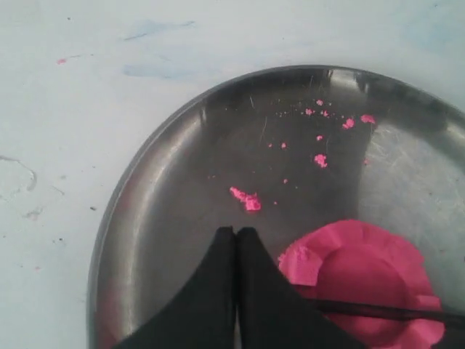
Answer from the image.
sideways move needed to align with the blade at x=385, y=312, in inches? Roughly 2.4 inches right for the blade at x=385, y=312.
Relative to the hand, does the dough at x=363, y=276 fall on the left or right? The answer is right.
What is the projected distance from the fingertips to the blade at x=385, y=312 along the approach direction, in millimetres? I'd say 15 millimetres.
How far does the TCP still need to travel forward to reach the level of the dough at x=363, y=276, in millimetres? 26 millimetres along the approach axis.
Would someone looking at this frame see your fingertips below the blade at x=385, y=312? No.
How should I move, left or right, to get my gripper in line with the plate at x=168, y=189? Confirmed: left.
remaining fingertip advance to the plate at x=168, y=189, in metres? It's 0.071 metres.
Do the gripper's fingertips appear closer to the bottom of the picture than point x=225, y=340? No.
